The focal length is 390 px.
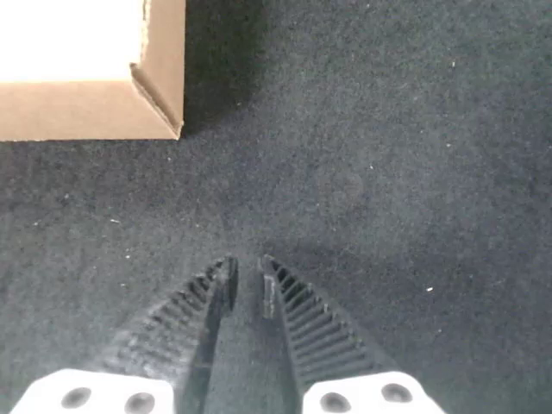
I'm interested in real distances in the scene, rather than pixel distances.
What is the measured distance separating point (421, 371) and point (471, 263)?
4.2 cm

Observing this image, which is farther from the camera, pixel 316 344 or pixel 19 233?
pixel 19 233

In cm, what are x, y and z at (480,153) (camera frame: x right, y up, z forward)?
(7.8, 1.8, 14.5)

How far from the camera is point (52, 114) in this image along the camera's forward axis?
0.379ft

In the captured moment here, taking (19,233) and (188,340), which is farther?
(19,233)

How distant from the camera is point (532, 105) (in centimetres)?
14.4

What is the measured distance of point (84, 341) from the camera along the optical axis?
140mm

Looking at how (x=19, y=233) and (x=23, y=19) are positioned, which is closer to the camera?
(x=23, y=19)

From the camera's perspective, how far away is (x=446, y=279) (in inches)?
5.52

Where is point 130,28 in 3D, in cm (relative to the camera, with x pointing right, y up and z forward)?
(-3.4, 4.2, 9.5)

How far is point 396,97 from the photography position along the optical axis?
14.8cm

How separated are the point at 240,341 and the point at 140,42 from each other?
0.334 feet

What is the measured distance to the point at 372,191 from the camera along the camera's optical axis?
5.70 inches

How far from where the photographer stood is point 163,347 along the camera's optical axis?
8.7cm

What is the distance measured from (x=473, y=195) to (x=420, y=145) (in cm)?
2.6

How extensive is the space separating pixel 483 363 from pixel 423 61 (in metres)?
0.11

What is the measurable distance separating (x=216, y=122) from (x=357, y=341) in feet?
0.31

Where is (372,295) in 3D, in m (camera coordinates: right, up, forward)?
(0.036, -0.033, 0.141)

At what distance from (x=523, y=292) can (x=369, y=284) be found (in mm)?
53

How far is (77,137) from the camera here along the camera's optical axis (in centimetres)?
14.1

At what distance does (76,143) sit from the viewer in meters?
0.15
